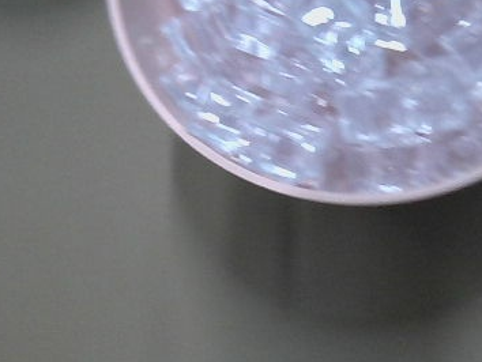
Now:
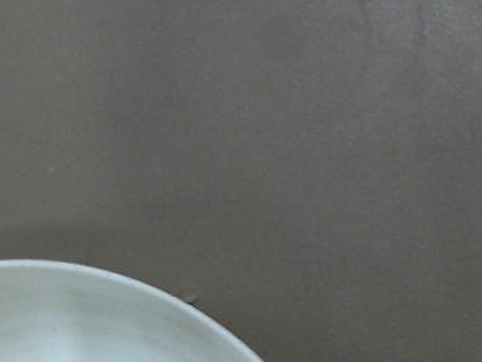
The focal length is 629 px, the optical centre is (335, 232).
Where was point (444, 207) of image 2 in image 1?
out of view
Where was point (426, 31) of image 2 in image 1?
[67, 272]
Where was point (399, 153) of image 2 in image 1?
[34, 338]
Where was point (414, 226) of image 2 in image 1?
out of view
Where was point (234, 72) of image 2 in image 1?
out of view
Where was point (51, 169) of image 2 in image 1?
out of view
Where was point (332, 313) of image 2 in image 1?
out of view
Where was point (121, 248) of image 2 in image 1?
out of view
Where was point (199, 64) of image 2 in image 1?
out of view
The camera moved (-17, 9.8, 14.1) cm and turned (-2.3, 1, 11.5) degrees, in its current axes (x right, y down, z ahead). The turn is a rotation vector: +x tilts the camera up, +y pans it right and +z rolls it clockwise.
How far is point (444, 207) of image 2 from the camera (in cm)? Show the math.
Match in image 1: out of view, so can't triangulate
Depth: about 18.7 cm
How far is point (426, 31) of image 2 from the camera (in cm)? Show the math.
Match in image 1: (67, 272)
Lens distortion: small
Without the rotation = (67, 272) rotated by (2.3, -1, -11.5) degrees = (66, 301)
Disparity in x = 66 - 426 = -360 px
Pixels from centre = 66 - 335 = -269 px
Depth = (focal length * move right - pixels from centre * move ahead) / disparity = (629 * (-17) - (-269) * 14.1) / (-360) = (-10693 - (-3792.9)) / (-360) = -6900.1 / (-360) = 19.2 cm
